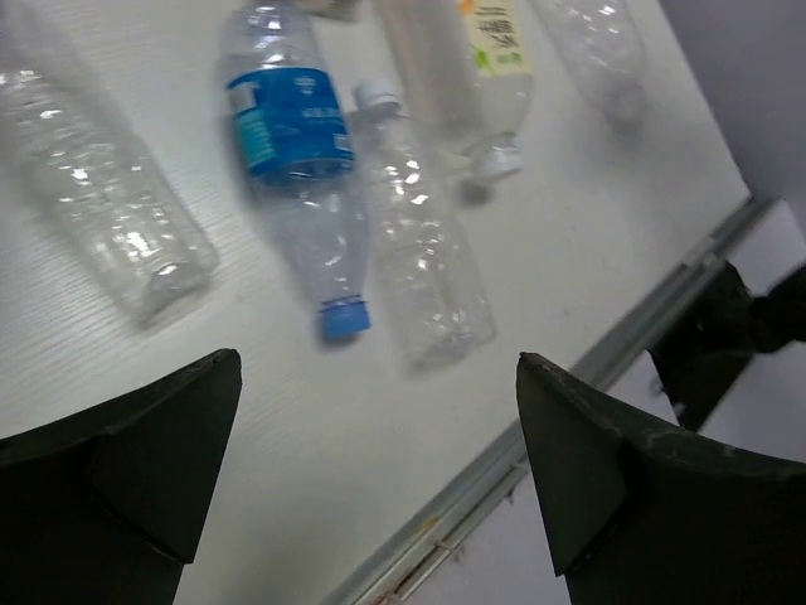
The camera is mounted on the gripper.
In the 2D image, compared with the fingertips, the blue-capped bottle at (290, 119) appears higher.
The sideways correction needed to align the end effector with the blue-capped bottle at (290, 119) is 6.3 centimeters left.
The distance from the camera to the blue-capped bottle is 31.7 centimeters.
